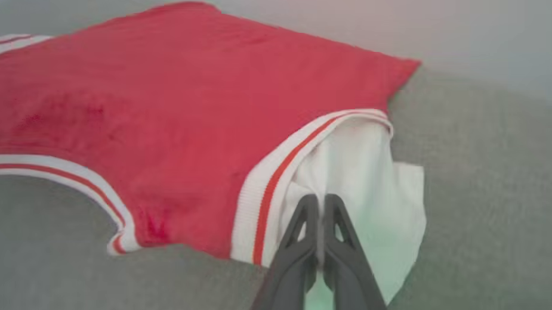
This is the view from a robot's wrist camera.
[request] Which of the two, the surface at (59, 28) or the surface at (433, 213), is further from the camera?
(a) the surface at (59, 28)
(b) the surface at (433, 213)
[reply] (a)
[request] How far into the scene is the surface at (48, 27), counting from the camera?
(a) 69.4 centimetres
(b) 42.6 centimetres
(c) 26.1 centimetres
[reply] (b)
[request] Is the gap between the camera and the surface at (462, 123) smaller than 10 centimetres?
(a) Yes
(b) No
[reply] (b)
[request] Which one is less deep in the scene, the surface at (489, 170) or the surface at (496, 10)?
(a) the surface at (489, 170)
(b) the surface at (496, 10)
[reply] (a)
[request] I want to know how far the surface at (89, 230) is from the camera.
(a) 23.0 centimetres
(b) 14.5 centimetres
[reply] (a)
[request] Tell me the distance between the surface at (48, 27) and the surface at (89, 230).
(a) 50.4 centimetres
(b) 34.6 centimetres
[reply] (b)
